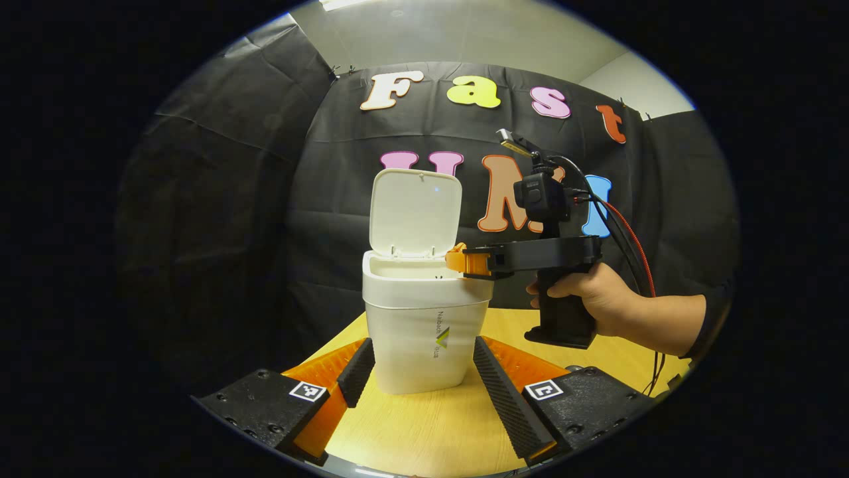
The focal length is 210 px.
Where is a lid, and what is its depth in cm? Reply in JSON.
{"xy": [414, 221], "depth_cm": 42.6}
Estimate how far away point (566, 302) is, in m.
0.165
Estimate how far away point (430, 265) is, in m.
0.444
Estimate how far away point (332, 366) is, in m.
0.092
